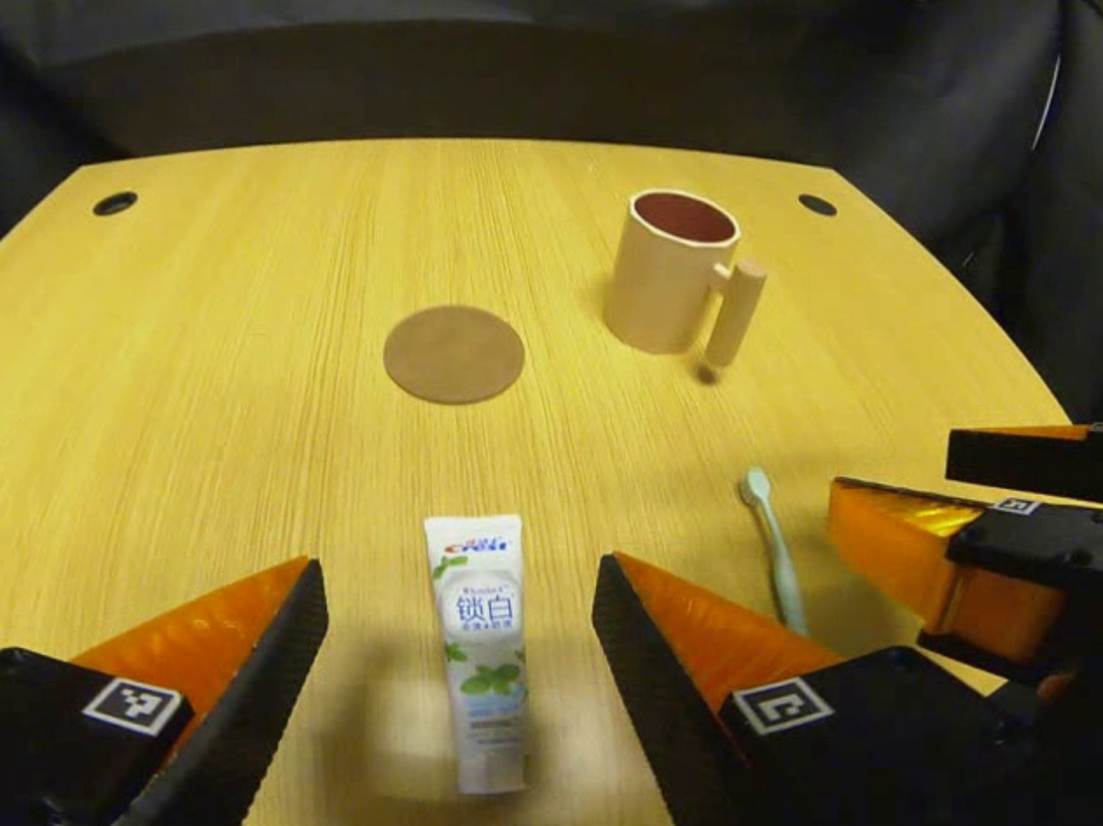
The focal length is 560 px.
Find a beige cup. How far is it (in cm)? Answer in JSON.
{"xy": [672, 271], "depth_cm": 31.1}
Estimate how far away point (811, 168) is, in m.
0.656
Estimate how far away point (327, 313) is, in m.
0.382
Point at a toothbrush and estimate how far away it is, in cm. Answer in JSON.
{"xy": [780, 559], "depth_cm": 23.5}
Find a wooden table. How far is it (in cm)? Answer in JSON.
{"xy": [196, 406], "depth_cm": 31.3}
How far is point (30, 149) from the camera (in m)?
0.525
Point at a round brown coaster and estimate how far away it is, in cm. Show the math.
Location: (453, 355)
Edges: (383, 354), (525, 354)
Size in pixels = 525 − 383 = 142 px
Physical size ≈ 9.0 cm
Depth = focal length × physical size ÷ size in pixels = 560 × 9.0 ÷ 142 = 35.5 cm
